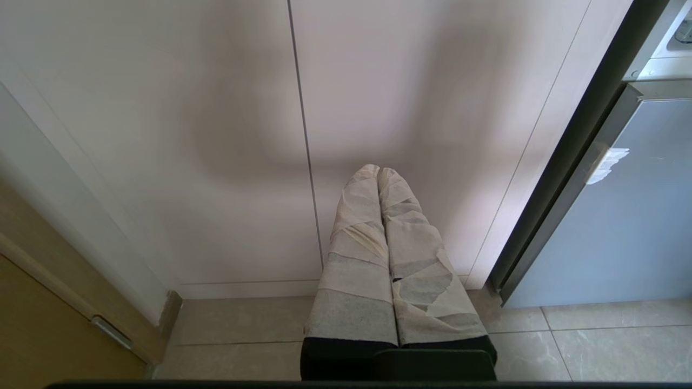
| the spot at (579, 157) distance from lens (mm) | 734 |
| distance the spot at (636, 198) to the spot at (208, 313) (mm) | 1230 |
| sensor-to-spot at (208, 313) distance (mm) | 1175 |
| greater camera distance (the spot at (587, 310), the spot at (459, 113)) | spot at (587, 310) |
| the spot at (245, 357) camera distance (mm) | 1081 |
